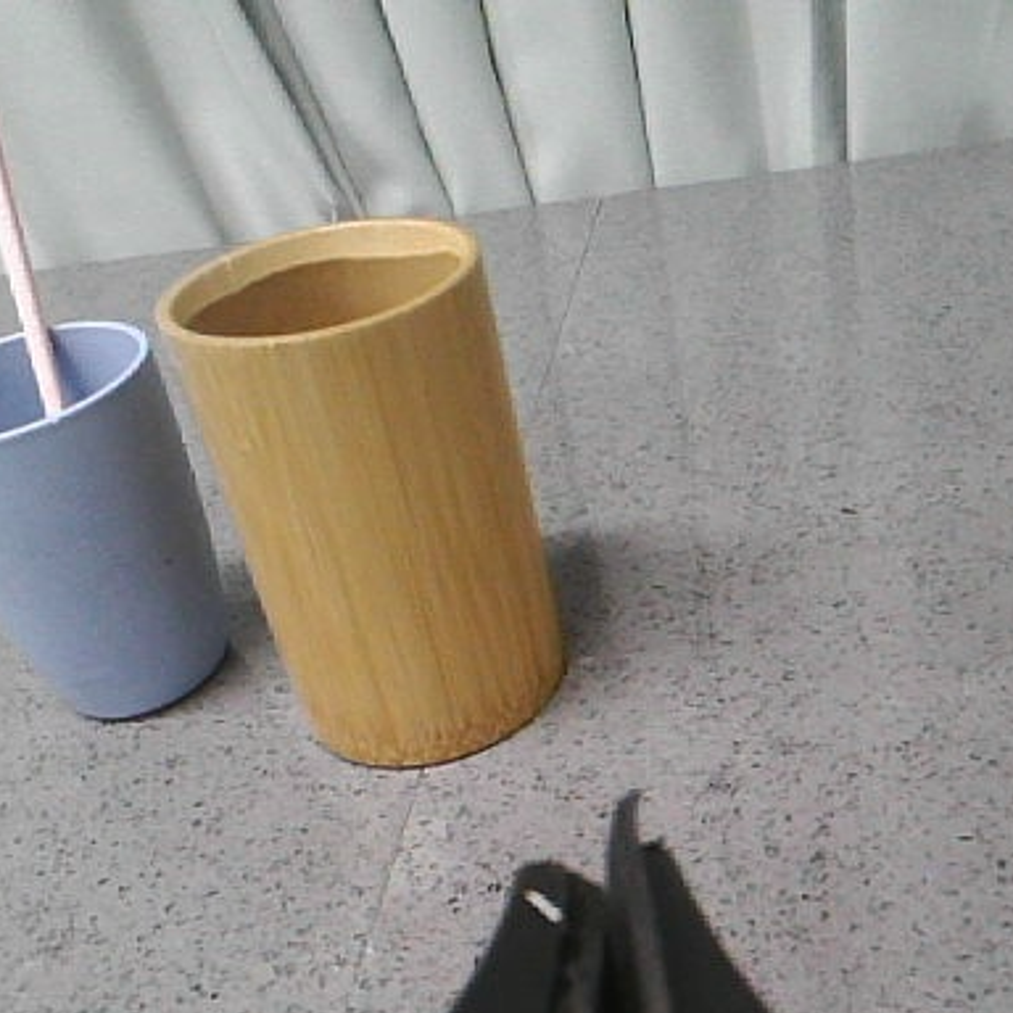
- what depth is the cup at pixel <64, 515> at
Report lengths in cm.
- It's about 35.3 cm away.
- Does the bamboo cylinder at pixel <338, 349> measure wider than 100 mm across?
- nope
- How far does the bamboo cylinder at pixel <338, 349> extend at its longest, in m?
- Somewhere around 0.150 m.
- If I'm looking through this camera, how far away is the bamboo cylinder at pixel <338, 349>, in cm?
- Maybe 29.6 cm.
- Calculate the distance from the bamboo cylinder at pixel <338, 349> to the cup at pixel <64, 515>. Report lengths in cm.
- roughly 10.8 cm
